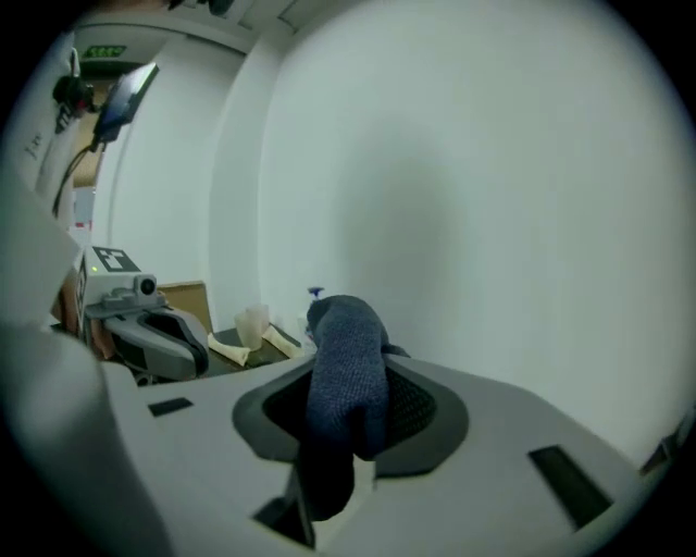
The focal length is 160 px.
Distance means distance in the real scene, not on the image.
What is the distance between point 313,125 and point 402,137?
320 mm

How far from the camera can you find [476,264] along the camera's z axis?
0.20m

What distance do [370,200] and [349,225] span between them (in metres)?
0.07

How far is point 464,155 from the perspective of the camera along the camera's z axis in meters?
0.18

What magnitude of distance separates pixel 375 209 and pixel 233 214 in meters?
0.59

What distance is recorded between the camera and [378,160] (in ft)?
0.92

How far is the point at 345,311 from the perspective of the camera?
0.10 m

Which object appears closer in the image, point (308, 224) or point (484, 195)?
point (484, 195)

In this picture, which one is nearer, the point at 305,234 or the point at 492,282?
the point at 492,282

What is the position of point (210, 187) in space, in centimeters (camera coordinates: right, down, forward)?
(-54.1, -34.1, 48.7)

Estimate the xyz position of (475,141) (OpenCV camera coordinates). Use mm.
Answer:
(193, -200, 169)

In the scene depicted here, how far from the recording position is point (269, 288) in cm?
62.2

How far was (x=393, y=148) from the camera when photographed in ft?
0.84

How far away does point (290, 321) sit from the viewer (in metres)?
0.54

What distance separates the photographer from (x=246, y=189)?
588mm

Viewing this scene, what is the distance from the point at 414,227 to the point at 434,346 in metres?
0.20

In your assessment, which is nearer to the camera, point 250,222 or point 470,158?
point 470,158
